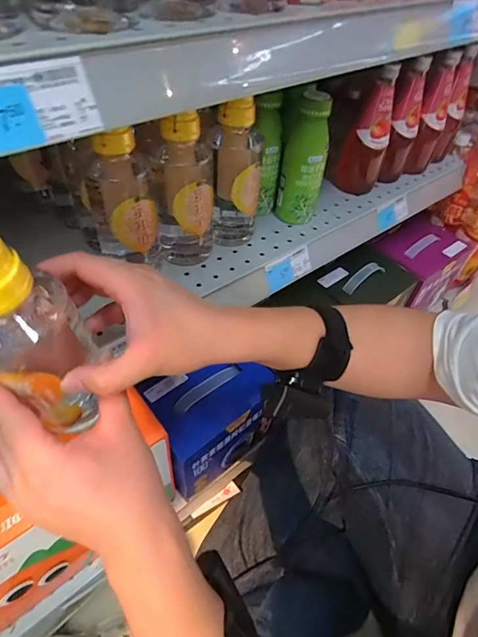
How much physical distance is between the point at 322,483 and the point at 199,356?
354mm

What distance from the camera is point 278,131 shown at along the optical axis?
50.9cm

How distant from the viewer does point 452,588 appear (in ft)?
1.535

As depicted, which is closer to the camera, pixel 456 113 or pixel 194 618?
pixel 194 618

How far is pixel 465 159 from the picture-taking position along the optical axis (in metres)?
0.742

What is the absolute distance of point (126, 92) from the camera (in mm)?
318

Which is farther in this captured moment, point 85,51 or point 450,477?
point 450,477

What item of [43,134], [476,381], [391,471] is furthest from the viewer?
[391,471]

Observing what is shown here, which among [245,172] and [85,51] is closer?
[85,51]

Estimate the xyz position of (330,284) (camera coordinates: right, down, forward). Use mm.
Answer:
(157, -58, 683)

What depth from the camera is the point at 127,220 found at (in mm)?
407

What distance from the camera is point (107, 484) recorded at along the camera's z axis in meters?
0.246

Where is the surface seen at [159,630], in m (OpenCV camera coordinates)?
(-0.050, 0.196, 0.249)

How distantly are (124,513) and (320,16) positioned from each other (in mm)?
400

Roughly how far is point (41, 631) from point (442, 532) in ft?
1.708

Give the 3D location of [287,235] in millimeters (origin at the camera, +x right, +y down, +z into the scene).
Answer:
(67, -116, 556)

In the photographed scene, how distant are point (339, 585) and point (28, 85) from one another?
24.66 inches

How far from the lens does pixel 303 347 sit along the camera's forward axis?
34.0cm

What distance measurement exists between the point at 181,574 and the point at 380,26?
504 millimetres

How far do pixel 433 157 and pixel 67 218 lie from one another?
626 millimetres

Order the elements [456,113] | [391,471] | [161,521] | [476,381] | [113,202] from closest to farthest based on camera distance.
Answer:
[161,521]
[476,381]
[113,202]
[391,471]
[456,113]

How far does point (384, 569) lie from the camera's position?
52.9 centimetres

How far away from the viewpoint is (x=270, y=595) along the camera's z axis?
1.630 ft
